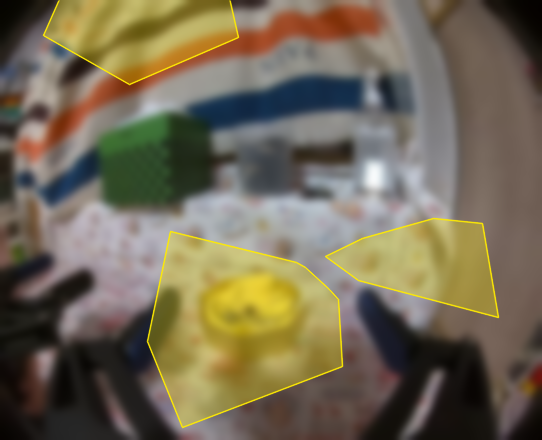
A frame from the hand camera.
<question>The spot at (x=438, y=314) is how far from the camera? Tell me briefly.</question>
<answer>Approximately 22.6 cm.</answer>
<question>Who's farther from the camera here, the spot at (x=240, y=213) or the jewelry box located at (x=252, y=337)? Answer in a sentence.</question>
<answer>The farther one is the spot at (x=240, y=213).</answer>
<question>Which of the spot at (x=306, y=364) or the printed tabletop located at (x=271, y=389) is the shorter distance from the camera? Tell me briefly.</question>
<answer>Looks like the printed tabletop located at (x=271, y=389).</answer>
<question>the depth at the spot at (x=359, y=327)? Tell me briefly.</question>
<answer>Somewhere near 22.9 cm.</answer>
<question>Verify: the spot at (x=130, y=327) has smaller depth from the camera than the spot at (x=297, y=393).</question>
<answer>yes</answer>
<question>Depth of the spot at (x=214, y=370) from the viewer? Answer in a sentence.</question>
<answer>It's 16.7 cm away.</answer>
